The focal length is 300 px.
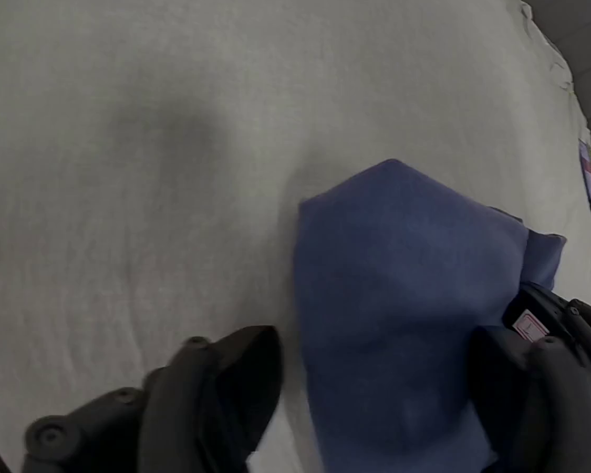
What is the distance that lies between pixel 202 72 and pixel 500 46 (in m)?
0.462

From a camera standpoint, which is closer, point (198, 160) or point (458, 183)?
point (198, 160)

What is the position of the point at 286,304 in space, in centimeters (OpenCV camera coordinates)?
(-0.4, 2.7, 11.9)

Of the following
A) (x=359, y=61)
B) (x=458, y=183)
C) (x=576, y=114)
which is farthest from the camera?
(x=576, y=114)

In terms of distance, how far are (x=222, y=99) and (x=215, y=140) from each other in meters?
0.020

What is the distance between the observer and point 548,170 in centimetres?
29.8

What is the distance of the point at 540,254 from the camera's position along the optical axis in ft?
0.514

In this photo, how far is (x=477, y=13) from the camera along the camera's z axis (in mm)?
305

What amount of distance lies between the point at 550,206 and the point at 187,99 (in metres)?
0.406

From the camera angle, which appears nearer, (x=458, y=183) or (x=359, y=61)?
(x=359, y=61)

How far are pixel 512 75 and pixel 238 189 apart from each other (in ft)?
1.453

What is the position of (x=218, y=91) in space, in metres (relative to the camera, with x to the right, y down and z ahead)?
(-0.037, -0.061, 0.118)

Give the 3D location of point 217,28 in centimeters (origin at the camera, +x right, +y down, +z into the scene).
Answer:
(-4.5, -9.7, 12.1)

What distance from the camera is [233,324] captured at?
0.356 ft

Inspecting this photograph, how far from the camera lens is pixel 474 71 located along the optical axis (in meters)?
0.242

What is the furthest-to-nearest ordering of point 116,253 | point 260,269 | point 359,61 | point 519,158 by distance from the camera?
point 519,158
point 359,61
point 260,269
point 116,253

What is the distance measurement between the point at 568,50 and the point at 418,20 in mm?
833

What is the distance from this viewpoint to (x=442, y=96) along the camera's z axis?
0.649 ft

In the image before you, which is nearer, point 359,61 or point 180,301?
point 180,301

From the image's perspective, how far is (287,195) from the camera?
0.415ft

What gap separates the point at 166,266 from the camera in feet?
0.333

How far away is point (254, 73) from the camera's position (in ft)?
0.418

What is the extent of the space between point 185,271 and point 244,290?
0.91 inches
